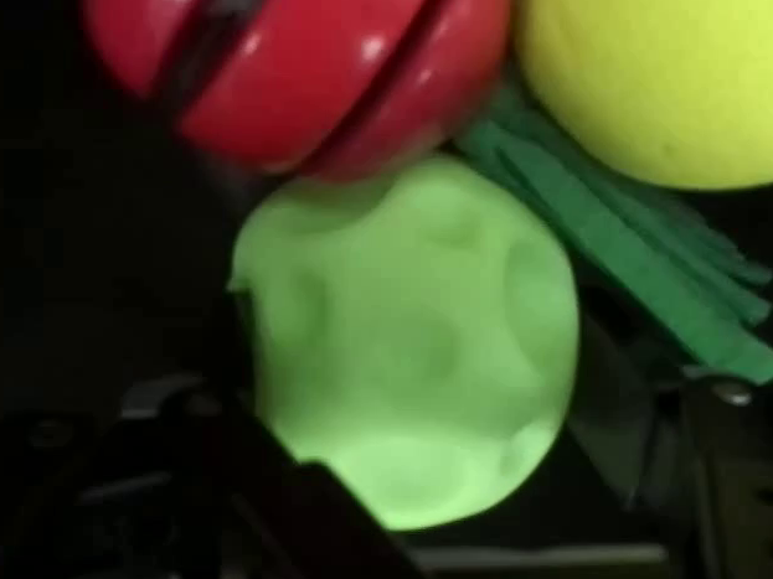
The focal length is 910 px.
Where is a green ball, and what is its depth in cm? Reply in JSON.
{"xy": [400, 269], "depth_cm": 14.0}
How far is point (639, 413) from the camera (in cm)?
12.9
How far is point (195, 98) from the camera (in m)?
0.13
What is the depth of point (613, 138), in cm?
13.1
